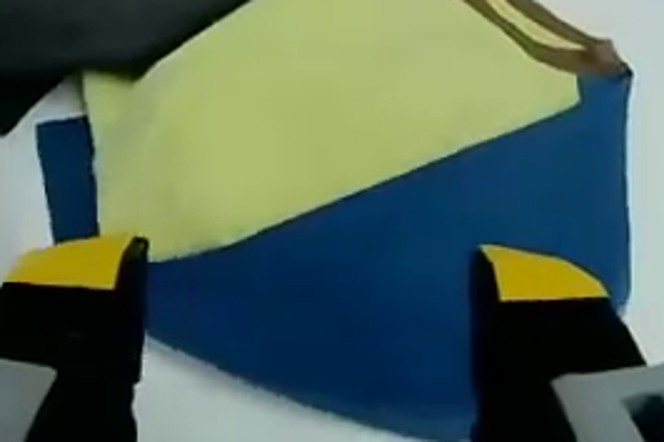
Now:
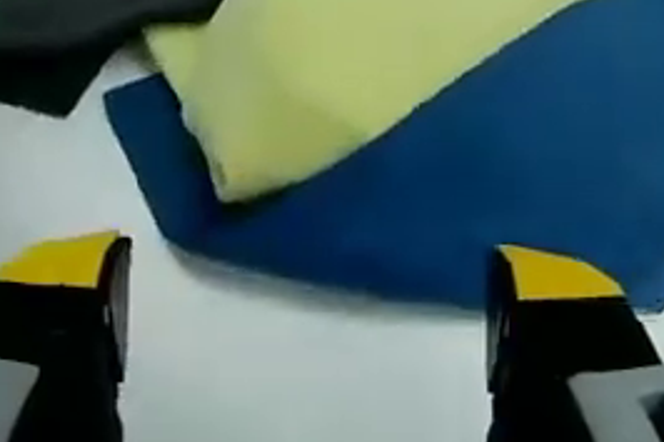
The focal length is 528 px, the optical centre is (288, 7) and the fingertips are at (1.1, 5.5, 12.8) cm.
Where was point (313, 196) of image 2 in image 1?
[182, 276]
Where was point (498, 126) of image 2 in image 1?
[388, 242]
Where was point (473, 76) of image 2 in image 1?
[380, 189]
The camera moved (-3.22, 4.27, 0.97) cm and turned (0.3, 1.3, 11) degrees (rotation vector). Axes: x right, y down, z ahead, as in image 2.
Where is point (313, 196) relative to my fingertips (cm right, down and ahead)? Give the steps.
Match in image 1: (182, 276)
Lens distortion: too large to triangulate
Depth by eye ≈ 15.0 cm
Right of the camera ≈ 0.7 cm
Down from the camera ≈ 5.6 cm
Offset = (right, down, depth) − fingertips = (0.7, 5.6, 15.0) − (1.1, 5.5, 12.8) = (-0.4, 0.1, 2.2) cm
Between the fingers? no
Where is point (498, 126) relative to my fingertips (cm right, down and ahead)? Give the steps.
Match in image 1: (388, 242)
Lens distortion: too large to triangulate
Depth by eye ≈ 15.4 cm
Right of the camera ≈ 6.6 cm
Down from the camera ≈ 3.7 cm
Offset = (right, down, depth) − fingertips = (6.6, 3.7, 15.4) − (1.1, 5.5, 12.8) = (5.5, -1.8, 2.6) cm
Between the fingers? no
